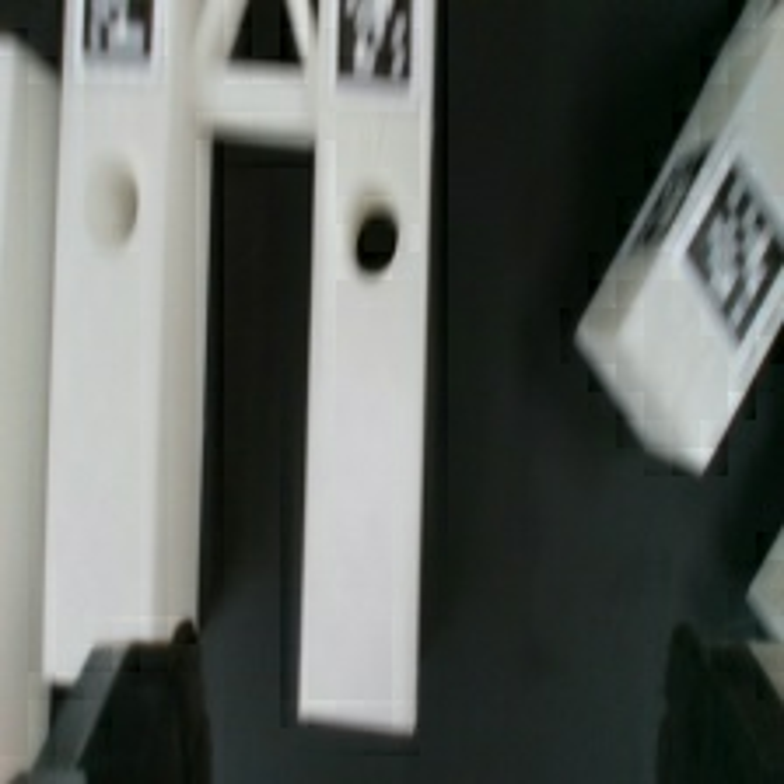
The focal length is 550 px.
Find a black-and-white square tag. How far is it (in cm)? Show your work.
Pixel: (376, 36)
Edges: (342, 40), (412, 44)
Size in the image = √((412 - 342)² + (44 - 40)²) = 70 px
Real size ≈ 1.9 cm
Distance = focal length × real size / size in the image = 550 × 1.9 / 70 = 14.9 cm
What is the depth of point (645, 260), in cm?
14.7
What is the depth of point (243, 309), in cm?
17.8
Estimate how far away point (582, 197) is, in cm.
17.3
